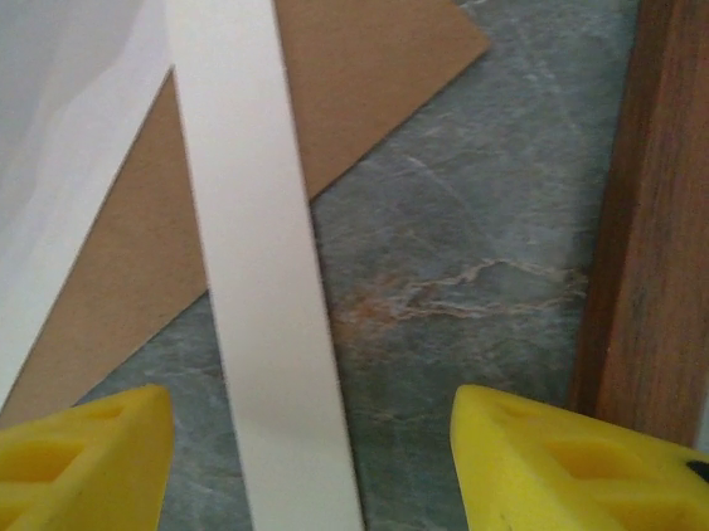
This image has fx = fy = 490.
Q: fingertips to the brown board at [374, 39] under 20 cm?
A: Yes.
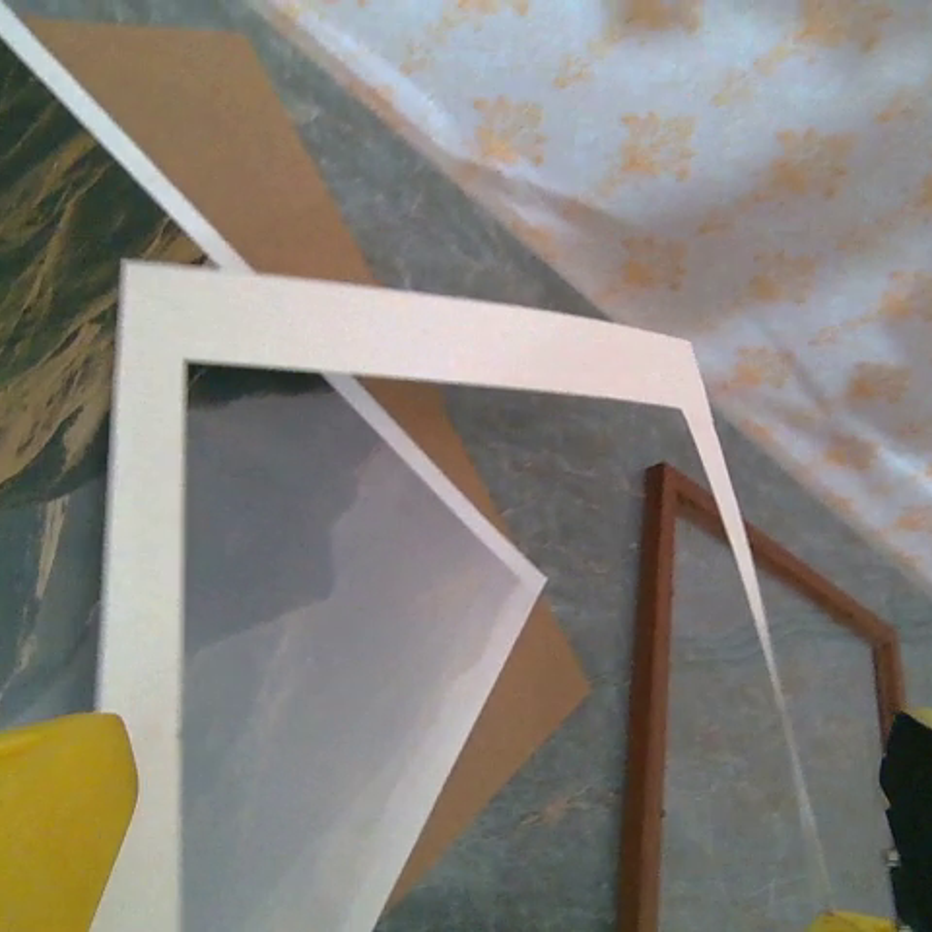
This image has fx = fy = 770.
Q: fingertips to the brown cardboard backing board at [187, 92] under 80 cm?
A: Yes.
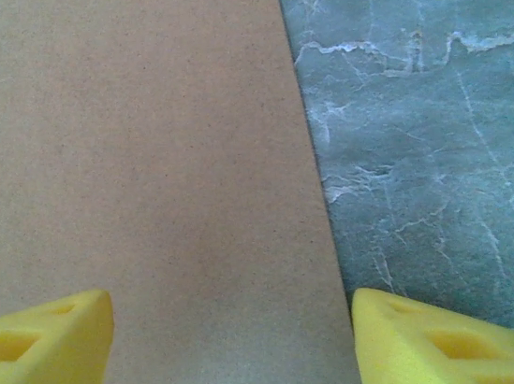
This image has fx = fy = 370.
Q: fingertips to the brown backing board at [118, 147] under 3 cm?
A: No.
